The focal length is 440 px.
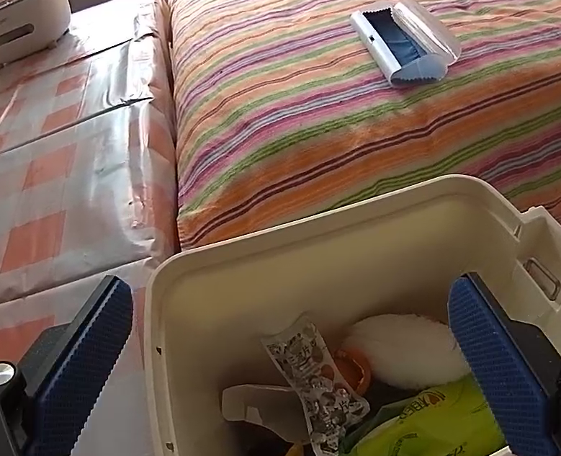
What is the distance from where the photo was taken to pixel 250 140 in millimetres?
346

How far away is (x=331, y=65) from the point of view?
0.407m

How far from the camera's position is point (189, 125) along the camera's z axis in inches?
16.67

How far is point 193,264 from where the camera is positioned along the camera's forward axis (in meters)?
0.254

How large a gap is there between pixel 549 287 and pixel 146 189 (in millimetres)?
286

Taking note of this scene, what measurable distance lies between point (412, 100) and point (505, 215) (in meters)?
0.147

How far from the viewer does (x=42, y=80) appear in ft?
1.927

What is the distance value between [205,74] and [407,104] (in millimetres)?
245

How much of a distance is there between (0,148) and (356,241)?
425 millimetres

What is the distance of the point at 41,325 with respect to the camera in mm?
244

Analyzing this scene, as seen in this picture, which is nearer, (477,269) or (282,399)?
(477,269)

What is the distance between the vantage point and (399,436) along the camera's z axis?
0.809ft

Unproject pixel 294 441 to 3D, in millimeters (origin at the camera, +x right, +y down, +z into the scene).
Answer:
(9, 152, 289)

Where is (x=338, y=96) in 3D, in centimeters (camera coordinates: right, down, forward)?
(4.9, -11.0, 36.0)

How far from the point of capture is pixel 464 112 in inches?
12.96

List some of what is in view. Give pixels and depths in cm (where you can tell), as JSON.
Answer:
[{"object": "striped bed", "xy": [467, 68], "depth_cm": 35.8}, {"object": "white wad", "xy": [402, 349], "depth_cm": 27.8}, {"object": "green wrapper", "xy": [424, 442], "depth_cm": 23.9}, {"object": "cream trash bin", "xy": [186, 385]}, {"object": "printed packet", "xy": [316, 377], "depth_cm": 28.7}]

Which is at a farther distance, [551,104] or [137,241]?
[551,104]

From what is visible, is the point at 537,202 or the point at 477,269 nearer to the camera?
the point at 477,269
